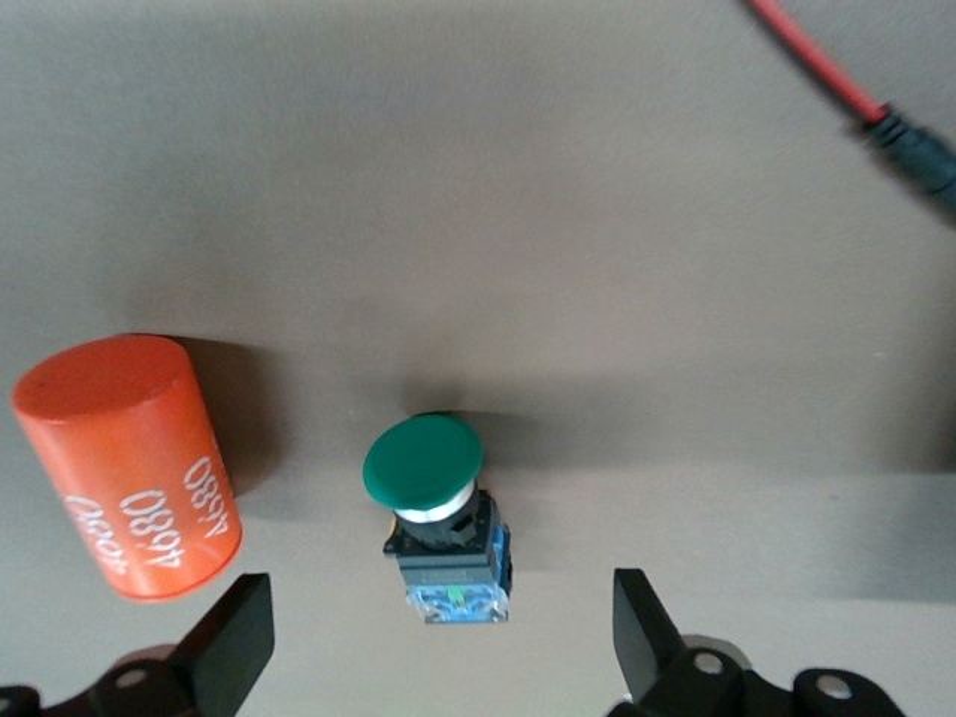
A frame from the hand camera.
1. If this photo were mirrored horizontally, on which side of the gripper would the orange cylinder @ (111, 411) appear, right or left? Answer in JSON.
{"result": "right"}
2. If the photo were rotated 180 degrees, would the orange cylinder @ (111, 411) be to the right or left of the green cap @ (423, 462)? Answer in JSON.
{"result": "right"}
